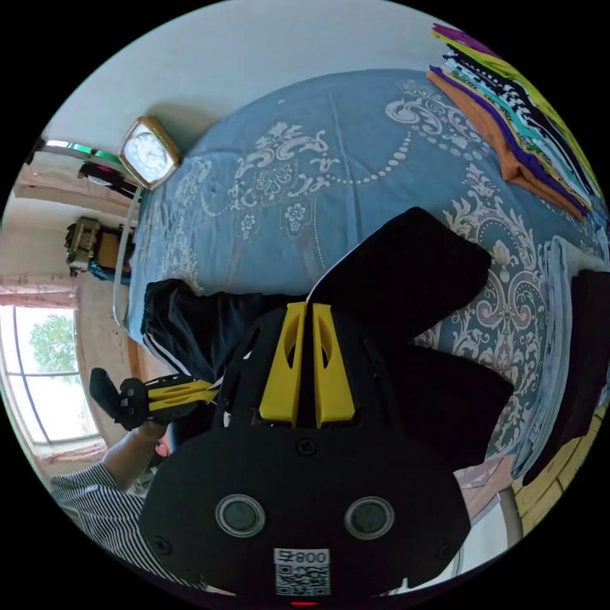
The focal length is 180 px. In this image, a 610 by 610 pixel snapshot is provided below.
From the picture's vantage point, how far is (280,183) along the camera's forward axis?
0.332 m

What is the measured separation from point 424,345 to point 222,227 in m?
0.502

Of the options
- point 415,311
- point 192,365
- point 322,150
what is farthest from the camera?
point 192,365

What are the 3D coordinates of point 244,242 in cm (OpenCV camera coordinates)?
(-14.0, -15.2, 36.4)

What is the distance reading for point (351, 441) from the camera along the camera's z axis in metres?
0.046

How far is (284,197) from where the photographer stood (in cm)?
32.6

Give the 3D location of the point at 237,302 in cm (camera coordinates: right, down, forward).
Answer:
(-12.9, -1.6, 31.3)

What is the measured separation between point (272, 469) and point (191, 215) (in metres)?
0.681

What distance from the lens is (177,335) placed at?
0.417 meters

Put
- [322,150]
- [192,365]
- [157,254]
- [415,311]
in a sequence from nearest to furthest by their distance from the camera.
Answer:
[415,311], [322,150], [192,365], [157,254]

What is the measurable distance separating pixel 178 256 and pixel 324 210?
0.510m

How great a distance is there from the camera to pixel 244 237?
36.4 centimetres

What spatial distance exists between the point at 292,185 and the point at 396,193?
0.207m

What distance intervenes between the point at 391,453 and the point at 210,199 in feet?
2.065

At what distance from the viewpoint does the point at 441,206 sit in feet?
0.690

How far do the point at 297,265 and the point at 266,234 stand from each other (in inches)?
4.13

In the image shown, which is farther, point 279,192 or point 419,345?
point 279,192

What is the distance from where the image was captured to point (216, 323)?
34.2cm

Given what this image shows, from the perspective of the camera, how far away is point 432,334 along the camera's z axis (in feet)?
0.732

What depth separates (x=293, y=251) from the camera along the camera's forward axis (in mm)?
315

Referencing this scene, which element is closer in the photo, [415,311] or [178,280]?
[415,311]

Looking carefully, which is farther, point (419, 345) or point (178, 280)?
point (178, 280)

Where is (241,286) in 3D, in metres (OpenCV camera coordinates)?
(-0.144, -0.053, 0.367)
